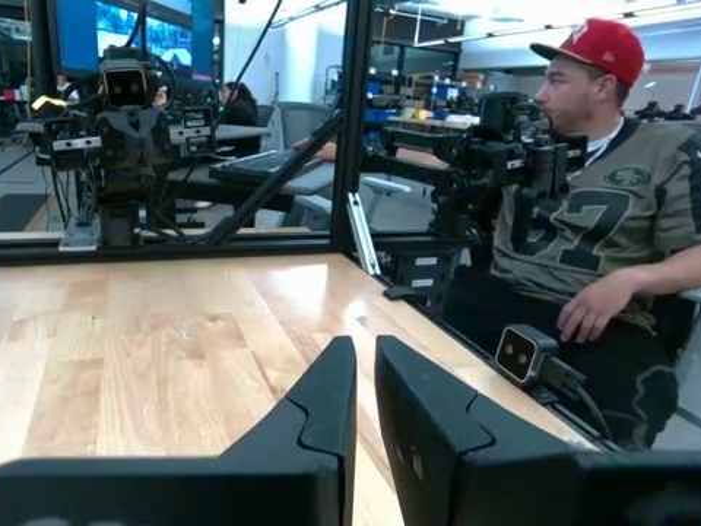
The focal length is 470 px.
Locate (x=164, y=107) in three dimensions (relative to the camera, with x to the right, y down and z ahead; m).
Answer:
(-0.225, -0.187, 0.555)

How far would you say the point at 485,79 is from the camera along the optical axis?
477.7 cm

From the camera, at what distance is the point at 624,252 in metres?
0.906

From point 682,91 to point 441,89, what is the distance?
205.9 centimetres

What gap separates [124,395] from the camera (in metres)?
0.381

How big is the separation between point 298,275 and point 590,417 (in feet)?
1.342

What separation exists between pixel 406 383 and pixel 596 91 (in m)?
0.983

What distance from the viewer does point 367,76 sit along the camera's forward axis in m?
0.751

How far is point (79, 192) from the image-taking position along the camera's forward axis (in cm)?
65.6

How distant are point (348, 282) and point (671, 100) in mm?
4844

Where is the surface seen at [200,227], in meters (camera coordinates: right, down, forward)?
(-0.287, -0.068, 0.888)

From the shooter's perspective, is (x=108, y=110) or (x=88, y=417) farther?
(x=108, y=110)

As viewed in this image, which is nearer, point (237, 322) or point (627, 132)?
point (237, 322)

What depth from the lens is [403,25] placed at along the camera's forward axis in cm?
472.0

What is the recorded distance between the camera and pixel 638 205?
87.9 centimetres

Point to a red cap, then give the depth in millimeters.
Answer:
[603,50], 872 millimeters

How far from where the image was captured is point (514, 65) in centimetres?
468.3

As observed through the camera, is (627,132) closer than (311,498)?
No
